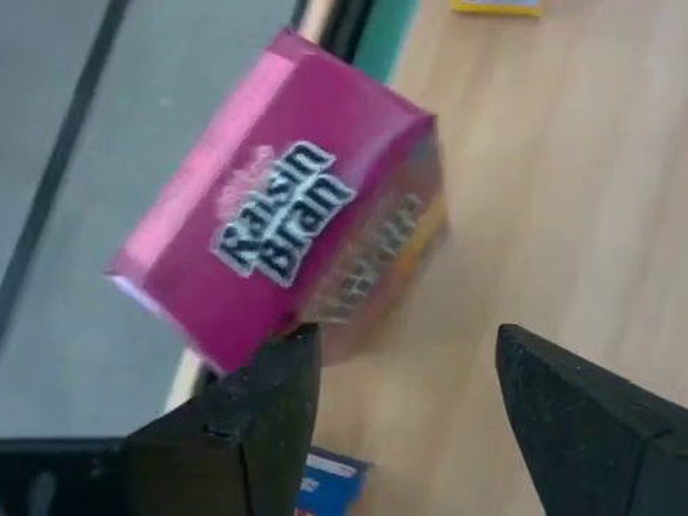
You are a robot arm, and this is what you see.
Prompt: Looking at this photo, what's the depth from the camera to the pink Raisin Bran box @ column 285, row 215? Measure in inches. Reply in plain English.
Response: The distance from the camera to the pink Raisin Bran box @ column 285, row 215 is 3.7 in.

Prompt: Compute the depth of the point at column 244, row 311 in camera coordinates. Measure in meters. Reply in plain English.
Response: From the lens, the point at column 244, row 311 is about 0.095 m away.

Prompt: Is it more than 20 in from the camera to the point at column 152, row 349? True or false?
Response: True

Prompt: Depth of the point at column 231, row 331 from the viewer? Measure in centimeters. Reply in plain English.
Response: Measured from the camera, the point at column 231, row 331 is 9.5 cm away.

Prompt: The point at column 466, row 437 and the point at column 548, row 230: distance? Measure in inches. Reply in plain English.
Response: In the real scene, the point at column 466, row 437 and the point at column 548, row 230 are separated by 3.7 in, point to point.

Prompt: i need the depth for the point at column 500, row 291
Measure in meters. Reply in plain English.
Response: The distance between the lens and the point at column 500, row 291 is 0.197 m.

